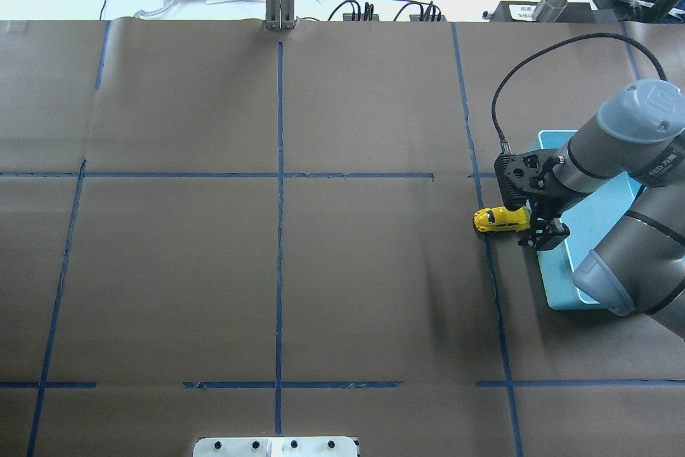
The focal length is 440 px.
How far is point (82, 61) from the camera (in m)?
0.99
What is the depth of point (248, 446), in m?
0.71
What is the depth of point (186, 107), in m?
0.95
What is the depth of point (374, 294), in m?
0.82
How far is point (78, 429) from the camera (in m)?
0.73
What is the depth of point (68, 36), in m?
1.02
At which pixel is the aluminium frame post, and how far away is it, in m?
(280, 14), 0.993 m
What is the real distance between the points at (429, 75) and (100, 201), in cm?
74.9
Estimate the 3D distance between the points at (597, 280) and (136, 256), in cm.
72.1
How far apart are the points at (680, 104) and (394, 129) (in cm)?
50.8
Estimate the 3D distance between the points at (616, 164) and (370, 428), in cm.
52.2
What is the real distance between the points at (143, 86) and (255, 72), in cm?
24.8
